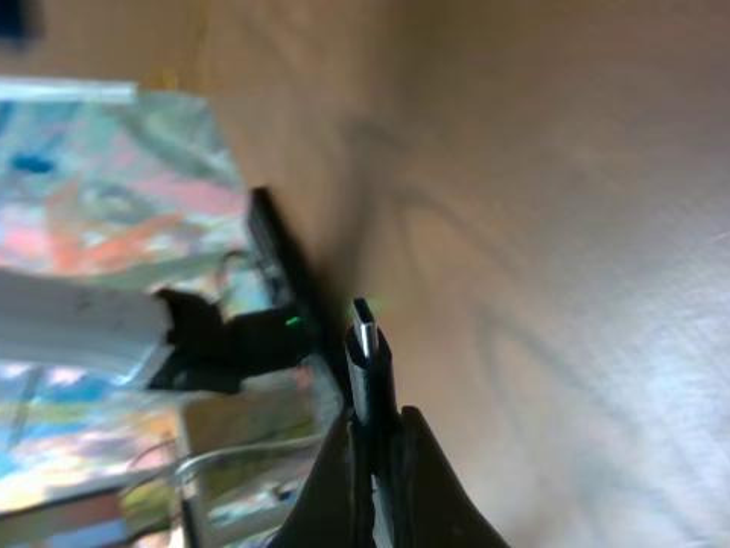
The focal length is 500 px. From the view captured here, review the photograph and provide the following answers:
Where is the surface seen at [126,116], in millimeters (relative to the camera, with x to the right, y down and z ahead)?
(-415, -275, 855)

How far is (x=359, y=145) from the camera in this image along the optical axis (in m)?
0.397

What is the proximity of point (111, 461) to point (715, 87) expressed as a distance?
1970mm

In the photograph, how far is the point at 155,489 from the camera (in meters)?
1.616

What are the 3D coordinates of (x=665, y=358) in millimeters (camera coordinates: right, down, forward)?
(125, 35, 205)

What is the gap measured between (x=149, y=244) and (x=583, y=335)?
3.388 ft

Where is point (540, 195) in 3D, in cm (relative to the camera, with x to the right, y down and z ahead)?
(8.9, -4.0, 25.0)

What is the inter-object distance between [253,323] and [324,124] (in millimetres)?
196

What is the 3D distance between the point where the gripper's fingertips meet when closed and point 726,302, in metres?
0.163

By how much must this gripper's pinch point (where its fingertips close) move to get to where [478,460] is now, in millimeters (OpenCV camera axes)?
(74, 86, 225)

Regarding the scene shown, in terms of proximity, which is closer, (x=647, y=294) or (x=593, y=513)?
(x=647, y=294)

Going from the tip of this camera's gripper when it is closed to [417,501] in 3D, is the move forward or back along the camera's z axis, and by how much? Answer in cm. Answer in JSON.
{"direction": "back", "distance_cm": 3.2}

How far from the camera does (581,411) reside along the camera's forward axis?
0.245m

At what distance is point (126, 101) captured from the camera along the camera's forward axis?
32.83 inches

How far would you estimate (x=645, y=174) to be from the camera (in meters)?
0.202

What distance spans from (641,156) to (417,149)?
157 mm

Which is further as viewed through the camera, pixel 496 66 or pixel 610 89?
pixel 496 66

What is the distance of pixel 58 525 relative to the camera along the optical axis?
141.7cm

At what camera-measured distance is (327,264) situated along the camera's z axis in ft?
1.567

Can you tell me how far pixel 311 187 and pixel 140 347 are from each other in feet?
0.708

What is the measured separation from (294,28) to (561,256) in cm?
36.9

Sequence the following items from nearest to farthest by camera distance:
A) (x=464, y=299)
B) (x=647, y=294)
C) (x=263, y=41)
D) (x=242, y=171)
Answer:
(x=647, y=294), (x=464, y=299), (x=263, y=41), (x=242, y=171)

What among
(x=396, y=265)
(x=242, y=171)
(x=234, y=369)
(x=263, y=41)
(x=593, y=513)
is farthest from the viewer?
(x=242, y=171)

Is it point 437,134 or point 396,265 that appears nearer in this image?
point 437,134

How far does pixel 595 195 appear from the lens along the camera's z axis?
0.223 meters

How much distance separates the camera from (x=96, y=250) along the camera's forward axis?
3.419 ft

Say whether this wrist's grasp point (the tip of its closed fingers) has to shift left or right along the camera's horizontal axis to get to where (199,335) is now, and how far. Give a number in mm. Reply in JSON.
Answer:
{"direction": "left", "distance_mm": 142}
